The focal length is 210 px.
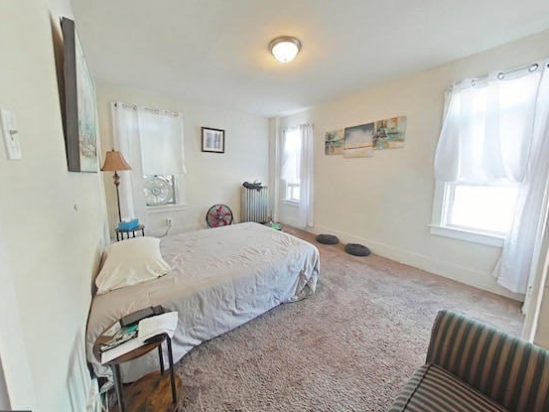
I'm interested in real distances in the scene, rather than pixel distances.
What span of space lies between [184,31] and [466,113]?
2.92 metres

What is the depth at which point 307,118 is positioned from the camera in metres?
4.10

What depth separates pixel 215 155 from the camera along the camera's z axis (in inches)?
162

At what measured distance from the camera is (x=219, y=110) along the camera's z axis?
4.02m

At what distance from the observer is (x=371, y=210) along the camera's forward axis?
3301mm

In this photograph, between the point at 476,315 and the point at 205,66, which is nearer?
the point at 476,315

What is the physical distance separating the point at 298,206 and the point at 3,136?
13.8 feet

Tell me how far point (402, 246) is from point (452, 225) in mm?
631

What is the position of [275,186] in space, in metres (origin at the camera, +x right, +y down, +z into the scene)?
(0.01, -0.48, 4.93)

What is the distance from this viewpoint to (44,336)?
0.67 metres

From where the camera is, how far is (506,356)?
91 cm

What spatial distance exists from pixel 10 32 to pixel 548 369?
2.10 meters

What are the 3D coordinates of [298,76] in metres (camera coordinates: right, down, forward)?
(0.30, -1.68, 2.70)

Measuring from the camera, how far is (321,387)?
1.36 m

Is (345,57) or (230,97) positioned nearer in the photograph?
(345,57)

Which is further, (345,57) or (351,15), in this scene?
(345,57)

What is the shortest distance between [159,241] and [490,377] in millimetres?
2454

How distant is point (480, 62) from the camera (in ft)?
7.11

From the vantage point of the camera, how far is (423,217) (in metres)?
2.77

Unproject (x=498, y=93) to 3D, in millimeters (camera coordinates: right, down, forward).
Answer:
(2162, -1093, 2051)

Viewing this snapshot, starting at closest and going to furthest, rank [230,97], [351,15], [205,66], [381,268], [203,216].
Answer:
1. [351,15]
2. [205,66]
3. [381,268]
4. [230,97]
5. [203,216]

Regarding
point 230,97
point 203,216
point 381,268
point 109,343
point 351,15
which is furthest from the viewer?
point 203,216

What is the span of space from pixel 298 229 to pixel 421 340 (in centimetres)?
294
